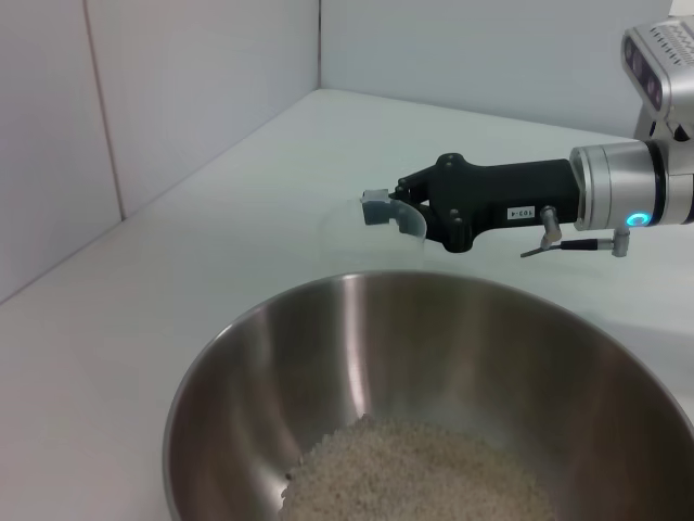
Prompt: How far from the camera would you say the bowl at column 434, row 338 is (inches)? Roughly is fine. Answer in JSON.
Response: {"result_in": 15}

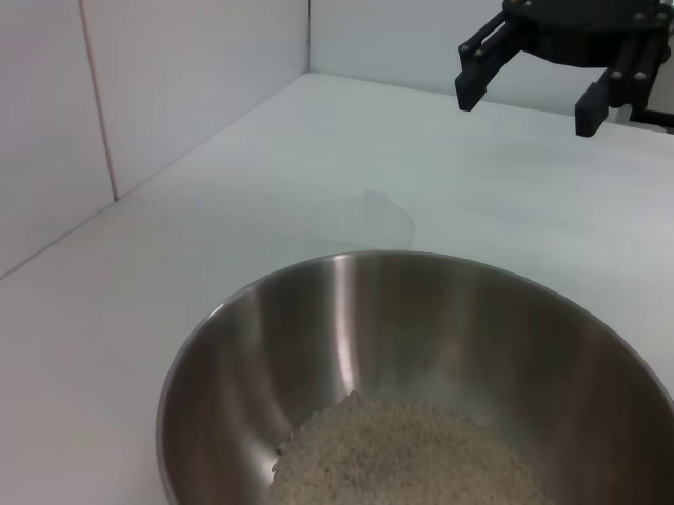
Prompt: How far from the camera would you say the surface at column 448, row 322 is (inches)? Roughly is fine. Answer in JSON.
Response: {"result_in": 15}

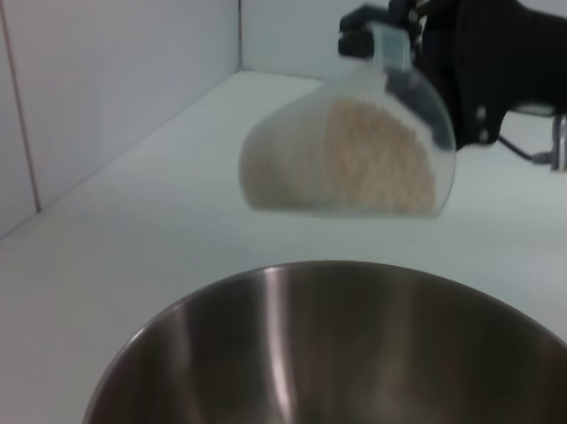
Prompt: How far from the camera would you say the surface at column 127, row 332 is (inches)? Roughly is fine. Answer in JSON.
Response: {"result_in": 18}

